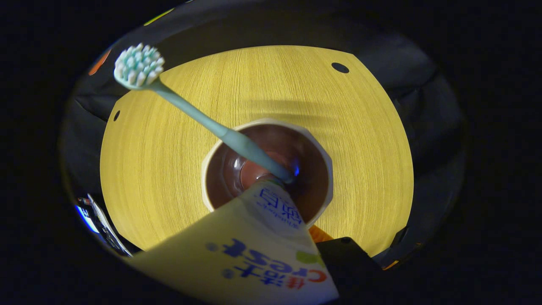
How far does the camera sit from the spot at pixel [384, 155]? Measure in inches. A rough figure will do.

I'd say 7 in.

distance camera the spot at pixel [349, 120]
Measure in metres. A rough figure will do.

0.19 m, roughly.

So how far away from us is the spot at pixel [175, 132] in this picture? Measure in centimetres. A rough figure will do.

It's 18 cm away.

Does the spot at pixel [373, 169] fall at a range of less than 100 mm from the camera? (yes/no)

no

